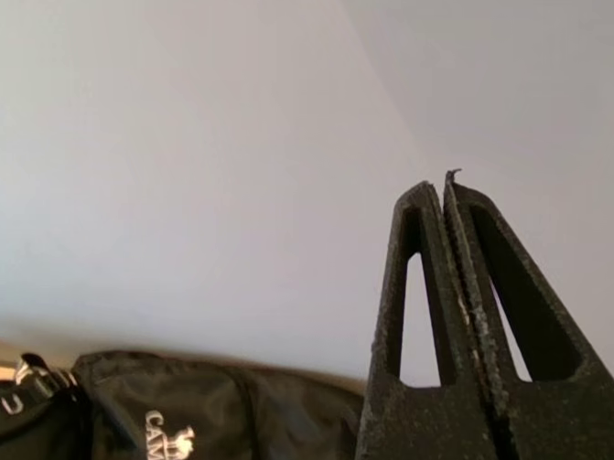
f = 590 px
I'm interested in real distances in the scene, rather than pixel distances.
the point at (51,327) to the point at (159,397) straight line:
8 in
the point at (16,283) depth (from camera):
31 in
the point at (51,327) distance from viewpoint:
35 in
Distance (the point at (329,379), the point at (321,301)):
8 in
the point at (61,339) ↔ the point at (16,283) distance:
6 in
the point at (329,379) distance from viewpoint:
33 in
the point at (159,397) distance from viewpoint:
31 in
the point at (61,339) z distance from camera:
36 in
